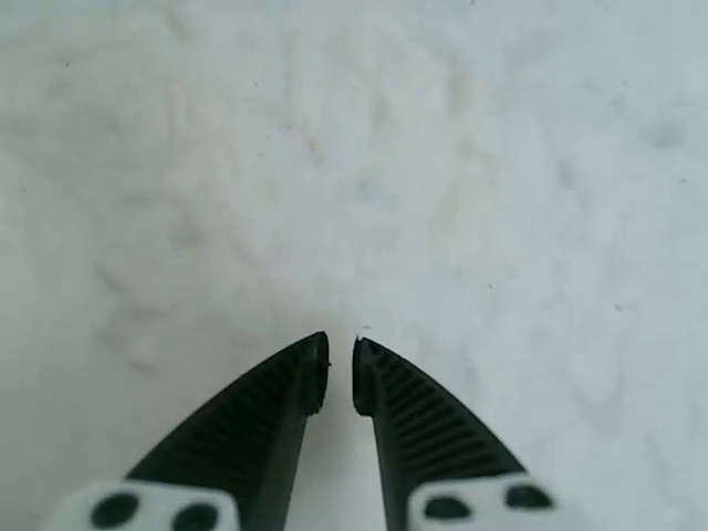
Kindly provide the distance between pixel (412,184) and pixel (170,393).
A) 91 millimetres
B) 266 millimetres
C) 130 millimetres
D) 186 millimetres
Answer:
A) 91 millimetres
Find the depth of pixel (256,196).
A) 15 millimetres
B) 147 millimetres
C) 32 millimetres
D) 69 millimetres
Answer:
B) 147 millimetres
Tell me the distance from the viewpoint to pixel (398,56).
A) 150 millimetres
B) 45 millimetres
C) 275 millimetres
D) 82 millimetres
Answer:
A) 150 millimetres
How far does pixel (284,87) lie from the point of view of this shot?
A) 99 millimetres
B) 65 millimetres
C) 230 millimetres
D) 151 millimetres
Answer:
D) 151 millimetres
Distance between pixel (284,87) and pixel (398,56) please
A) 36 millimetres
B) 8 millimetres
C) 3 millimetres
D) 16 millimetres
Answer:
A) 36 millimetres
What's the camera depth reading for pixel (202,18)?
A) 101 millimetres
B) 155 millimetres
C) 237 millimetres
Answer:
B) 155 millimetres
